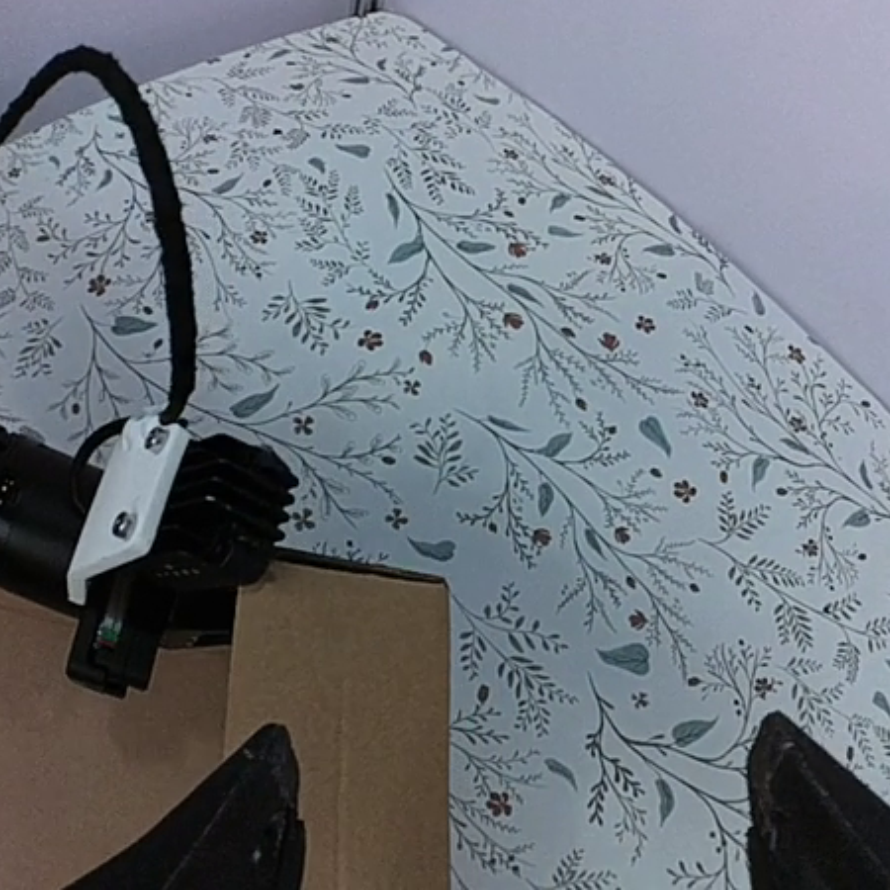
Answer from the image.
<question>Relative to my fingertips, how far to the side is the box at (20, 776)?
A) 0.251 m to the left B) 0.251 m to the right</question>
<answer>A</answer>
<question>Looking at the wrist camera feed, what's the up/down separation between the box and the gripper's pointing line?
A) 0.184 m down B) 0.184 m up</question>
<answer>A</answer>
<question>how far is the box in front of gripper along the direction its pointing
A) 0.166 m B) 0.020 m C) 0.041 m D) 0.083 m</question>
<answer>D</answer>
